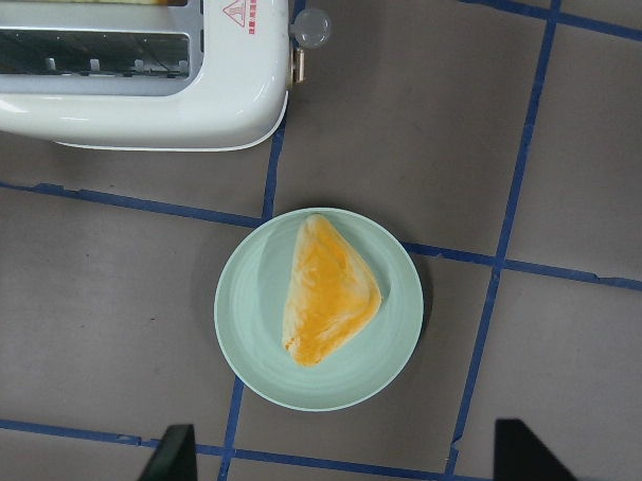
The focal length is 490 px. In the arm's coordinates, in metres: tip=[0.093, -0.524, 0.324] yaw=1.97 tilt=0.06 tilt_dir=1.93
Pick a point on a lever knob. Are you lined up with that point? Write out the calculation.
Lever knob: pixel (309, 29)
Where the gripper would land: (301, 290)
Offset right in the picture: about 0.004 m
Offset up in the picture: about 0.185 m
Picture right, in the arm's axes = (cos(yaw), sin(yaw)) = (cos(1.97), sin(1.97)) = (-0.389, 0.921)
Picture up, in the arm's axes = (-sin(yaw), cos(yaw)) = (-0.921, -0.389)
Move = offset right * picture right + offset up * picture up = 0.004 * (-0.389, 0.921) + 0.185 * (-0.921, -0.389) = (-0.172, -0.068) m
New position = tip + move = (0.093, -0.524) + (-0.172, -0.068) = (-0.079, -0.592) m
Distance to move = sqrt((-0.172)^2 + (-0.068)^2) = 0.185 m
Lined up (within 0.02 m)? 0.185 >= 0.02, so no
